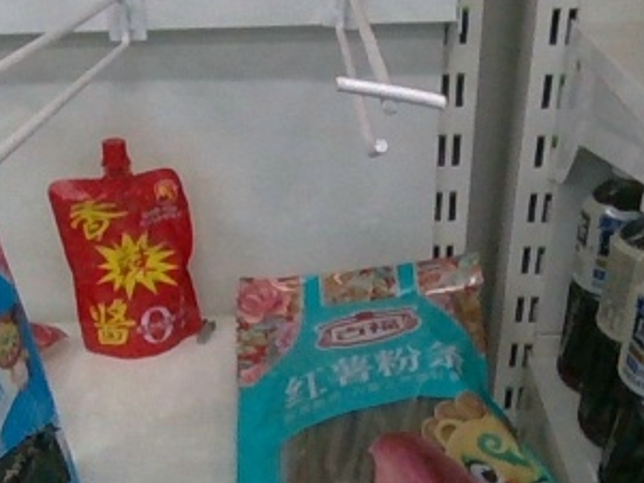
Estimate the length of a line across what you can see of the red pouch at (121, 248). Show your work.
Real span ≈ 9.2 cm
Opposite edges: (69, 261), (191, 232)
Span in the image = sqrt((191 - 69)^2 + (261 - 232)^2) = 125 px
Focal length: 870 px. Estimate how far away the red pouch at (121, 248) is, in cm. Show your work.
Distance from the camera = focal length * real span / span in the image = 870 * 9.2 / 125 = 64.0 cm
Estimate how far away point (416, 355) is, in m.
0.587
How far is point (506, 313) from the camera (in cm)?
75.7
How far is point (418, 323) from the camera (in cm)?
62.9
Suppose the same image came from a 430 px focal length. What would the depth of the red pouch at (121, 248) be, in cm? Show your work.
Distance from the camera = focal length * real span / span in the image = 430 * 9.2 / 125 = 31.6 cm
